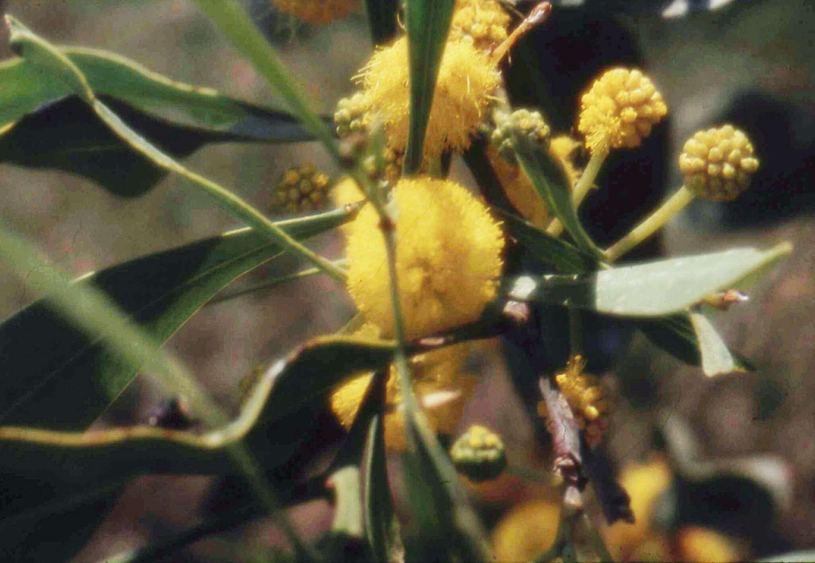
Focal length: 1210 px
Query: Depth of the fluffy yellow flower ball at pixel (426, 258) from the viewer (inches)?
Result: 3.0 in
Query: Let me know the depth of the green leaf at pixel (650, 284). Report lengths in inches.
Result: 2.8 in
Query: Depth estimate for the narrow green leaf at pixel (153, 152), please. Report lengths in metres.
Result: 0.075 m
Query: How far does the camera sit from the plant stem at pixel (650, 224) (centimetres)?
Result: 8.1 cm
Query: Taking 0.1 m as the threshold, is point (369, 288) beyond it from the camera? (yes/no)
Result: no
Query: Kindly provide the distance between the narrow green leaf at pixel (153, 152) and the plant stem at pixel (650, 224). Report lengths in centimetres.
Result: 3.3 cm
